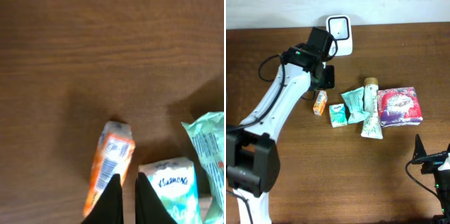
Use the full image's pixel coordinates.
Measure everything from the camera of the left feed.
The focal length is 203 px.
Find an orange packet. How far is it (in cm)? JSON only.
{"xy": [109, 167], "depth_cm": 15.8}
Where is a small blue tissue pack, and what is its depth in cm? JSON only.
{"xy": [170, 190], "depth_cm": 19.3}
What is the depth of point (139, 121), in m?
0.215
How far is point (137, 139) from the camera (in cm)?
21.7
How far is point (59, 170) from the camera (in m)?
0.213
